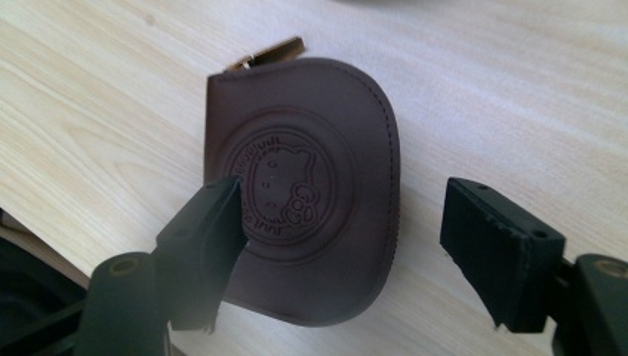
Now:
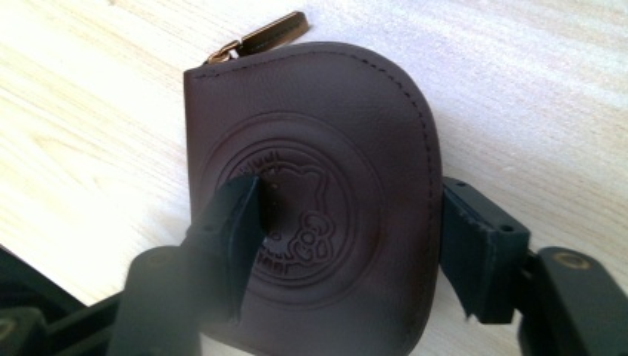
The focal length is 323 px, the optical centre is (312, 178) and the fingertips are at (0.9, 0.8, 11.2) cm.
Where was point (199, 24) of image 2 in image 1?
[219, 43]
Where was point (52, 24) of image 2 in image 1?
[98, 37]
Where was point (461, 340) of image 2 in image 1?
[412, 302]
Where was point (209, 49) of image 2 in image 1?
[225, 62]
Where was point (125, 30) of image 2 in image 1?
[158, 44]
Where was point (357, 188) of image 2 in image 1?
[337, 165]
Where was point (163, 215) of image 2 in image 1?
[172, 195]
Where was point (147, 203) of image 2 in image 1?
[159, 185]
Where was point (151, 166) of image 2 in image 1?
[167, 153]
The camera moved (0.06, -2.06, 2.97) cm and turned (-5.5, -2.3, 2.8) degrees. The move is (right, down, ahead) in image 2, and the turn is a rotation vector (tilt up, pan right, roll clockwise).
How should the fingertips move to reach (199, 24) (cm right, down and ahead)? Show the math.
Same point in image 1: (219, 43)
Lens distortion: small
With the camera's turn undone = (219, 43) rotated by (5.5, 2.3, -2.8) degrees = (222, 11)
Shift in x = 222 - 199 = 23 px
Pixels from centre = 222 - 312 = -90 px
Depth = (focal length × move right - pixels from centre × move ahead) / shift = (323 × 0.06 - (-90) × 2.97) / 23 = (19.38 - (-267.3)) / 23 = 286.68 / 23 = 12.5 cm
Right of the camera = (x - centre x) × depth / focal length = (199 - 312) × 12.5 / 323 = -4.4 cm
Down from the camera = (y - centre y) × depth / focal length = (24 - 178) × 12.5 / 323 = -6.0 cm
Offset = (right, down, depth) - fingertips = (-4.4, -6.0, 12.5) - (0.9, 0.8, 11.2) = (-5.3, -6.8, 1.3) cm
Is that point where the fingertips would close? no
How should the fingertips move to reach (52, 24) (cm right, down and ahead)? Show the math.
Same point in image 1: (98, 37)
Lens distortion: small
With the camera's turn undone = (98, 37) rotated by (5.5, 2.3, -2.8) degrees = (99, 14)
Shift in x = 99 - 52 = 47 px
Pixels from centre = 99 - 312 = -213 px
Depth = (focal length × move right - pixels from centre × move ahead) / shift = (323 × 0.06 - (-213) × 2.97) / 47 = (19.38 - (-632.61)) / 47 = 651.99 / 47 = 13.9 cm
Right of the camera = (x - centre x) × depth / focal length = (52 - 312) × 13.9 / 323 = -11.2 cm
Down from the camera = (y - centre y) × depth / focal length = (24 - 178) × 13.9 / 323 = -6.6 cm
Offset = (right, down, depth) - fingertips = (-11.2, -6.6, 13.9) - (0.9, 0.8, 11.2) = (-12.1, -7.4, 2.7) cm
Is that point where the fingertips would close? no
